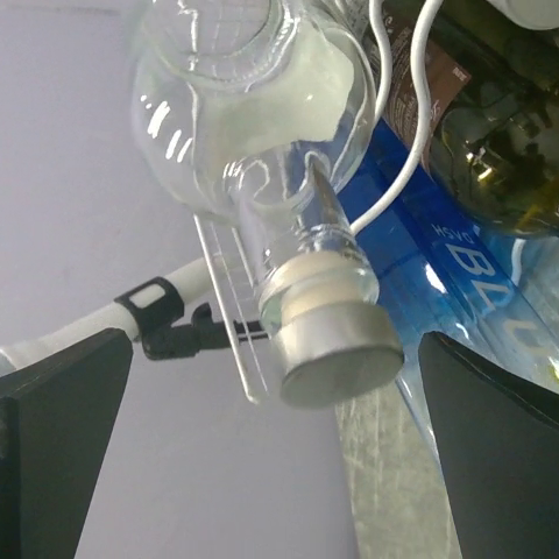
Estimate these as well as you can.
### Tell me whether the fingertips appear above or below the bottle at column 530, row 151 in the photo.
below

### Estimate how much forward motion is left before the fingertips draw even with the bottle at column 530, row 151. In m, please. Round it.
approx. 0.07 m

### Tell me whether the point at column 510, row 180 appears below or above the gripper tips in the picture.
above

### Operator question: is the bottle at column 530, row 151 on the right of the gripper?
yes

